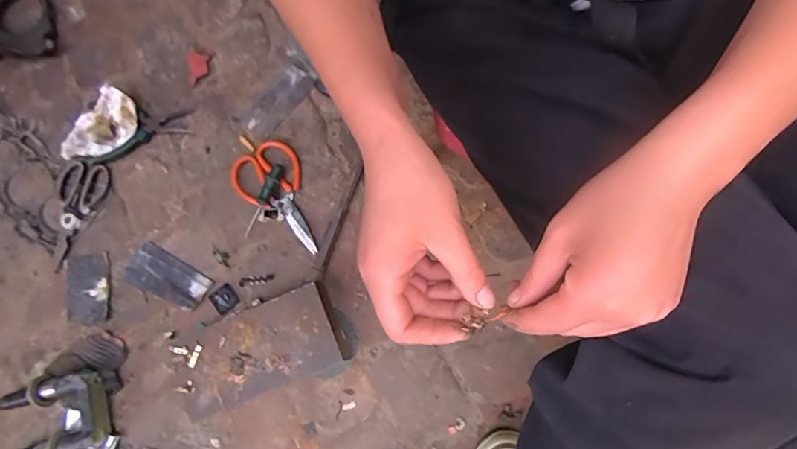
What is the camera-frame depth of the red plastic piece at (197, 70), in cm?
83.4
